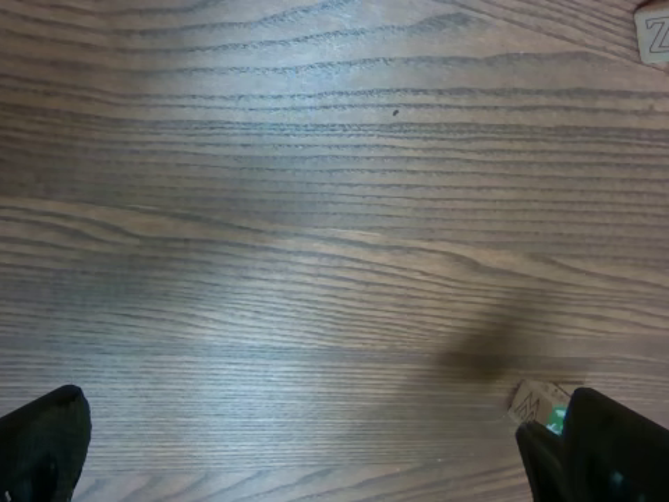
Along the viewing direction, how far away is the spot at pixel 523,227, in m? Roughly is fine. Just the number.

0.28

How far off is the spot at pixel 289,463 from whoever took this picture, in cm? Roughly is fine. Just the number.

29

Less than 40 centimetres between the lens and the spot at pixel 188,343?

yes

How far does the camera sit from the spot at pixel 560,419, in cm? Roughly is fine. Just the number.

31

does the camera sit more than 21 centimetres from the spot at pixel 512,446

yes

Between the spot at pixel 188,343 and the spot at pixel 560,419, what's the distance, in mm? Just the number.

247

